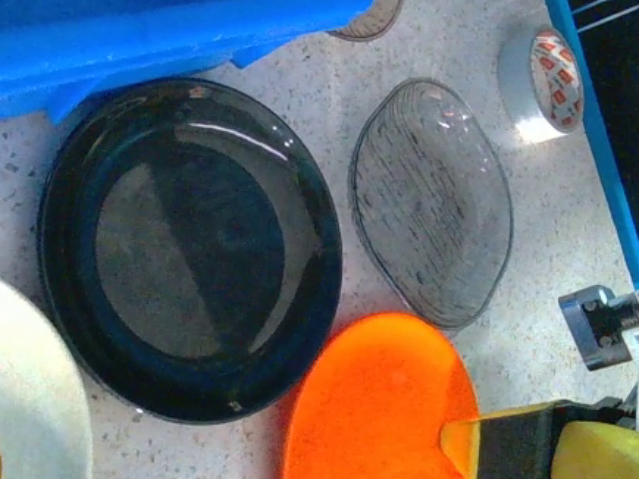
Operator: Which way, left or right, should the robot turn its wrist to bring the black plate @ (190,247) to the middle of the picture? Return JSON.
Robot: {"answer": "left"}
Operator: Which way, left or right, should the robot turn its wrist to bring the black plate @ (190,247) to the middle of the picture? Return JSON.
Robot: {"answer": "left"}
